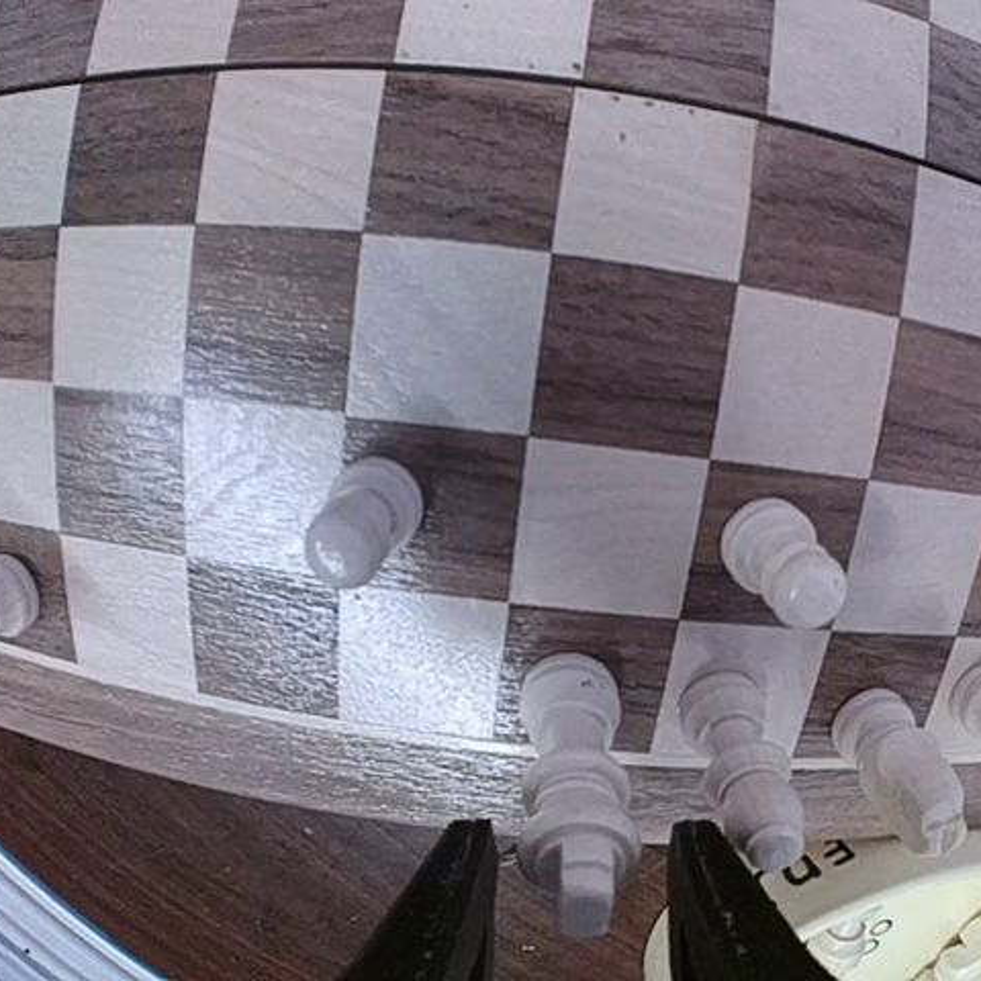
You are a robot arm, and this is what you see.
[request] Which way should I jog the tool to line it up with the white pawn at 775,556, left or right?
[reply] Hmm, right.
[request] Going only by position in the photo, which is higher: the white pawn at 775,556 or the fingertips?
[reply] The white pawn at 775,556 is higher in the photo.
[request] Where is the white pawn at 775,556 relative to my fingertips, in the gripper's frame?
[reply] The gripper should go 2.9 centimetres to the right, 3.7 centimetres up and 2.5 centimetres forward.
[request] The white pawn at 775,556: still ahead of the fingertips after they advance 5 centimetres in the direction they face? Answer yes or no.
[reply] no
